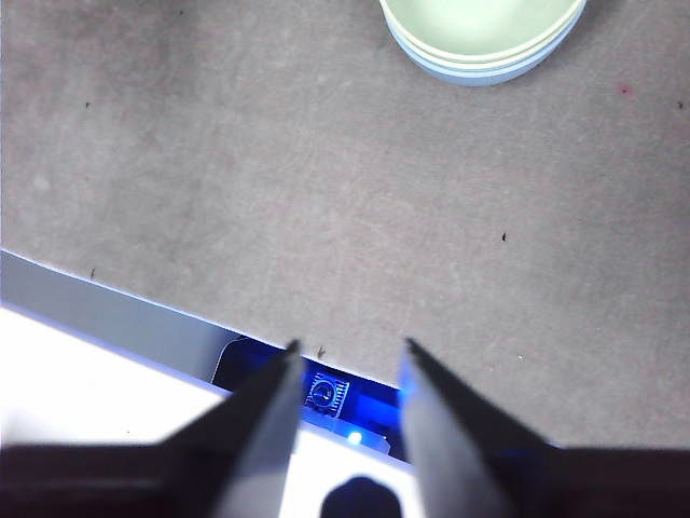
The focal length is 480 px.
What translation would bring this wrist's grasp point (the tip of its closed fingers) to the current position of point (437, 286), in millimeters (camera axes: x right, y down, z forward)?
(63, -4, 229)

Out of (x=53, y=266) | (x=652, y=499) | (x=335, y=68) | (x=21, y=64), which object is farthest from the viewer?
(x=21, y=64)

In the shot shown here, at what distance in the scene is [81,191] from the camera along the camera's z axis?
1.452 feet

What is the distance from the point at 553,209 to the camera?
35.1cm

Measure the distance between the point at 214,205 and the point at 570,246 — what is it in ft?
0.93

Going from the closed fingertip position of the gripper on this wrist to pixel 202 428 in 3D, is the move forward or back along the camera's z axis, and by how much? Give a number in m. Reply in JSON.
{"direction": "back", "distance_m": 0.057}

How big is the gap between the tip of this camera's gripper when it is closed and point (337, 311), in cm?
24.5

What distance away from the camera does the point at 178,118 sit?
429 millimetres

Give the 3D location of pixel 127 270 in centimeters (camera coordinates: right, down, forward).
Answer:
(-19.5, 1.1, 42.2)

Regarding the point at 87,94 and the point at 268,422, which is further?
the point at 87,94

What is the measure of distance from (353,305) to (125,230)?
21.5 cm

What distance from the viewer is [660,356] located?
325 mm

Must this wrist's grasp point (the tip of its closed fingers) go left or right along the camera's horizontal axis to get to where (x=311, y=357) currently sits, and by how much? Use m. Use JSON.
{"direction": "left", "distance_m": 0.033}

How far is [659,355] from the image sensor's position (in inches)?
12.79

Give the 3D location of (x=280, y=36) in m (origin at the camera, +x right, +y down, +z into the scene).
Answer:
(-0.062, -0.188, 0.416)

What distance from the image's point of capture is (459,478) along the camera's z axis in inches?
2.13

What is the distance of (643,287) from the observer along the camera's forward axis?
33.2 centimetres

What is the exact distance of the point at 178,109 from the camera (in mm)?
430

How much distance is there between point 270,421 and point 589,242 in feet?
1.04

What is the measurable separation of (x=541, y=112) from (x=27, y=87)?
0.47m

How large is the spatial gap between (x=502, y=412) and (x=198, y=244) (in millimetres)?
364

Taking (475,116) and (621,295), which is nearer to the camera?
(621,295)

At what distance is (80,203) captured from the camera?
44.1cm

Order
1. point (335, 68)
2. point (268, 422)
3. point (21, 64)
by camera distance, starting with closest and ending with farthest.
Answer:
point (268, 422) → point (335, 68) → point (21, 64)

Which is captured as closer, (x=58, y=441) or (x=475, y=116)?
(x=475, y=116)

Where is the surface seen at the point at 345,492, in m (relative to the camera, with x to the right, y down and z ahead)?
(-0.005, 0.156, 0.323)

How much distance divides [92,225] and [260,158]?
167mm
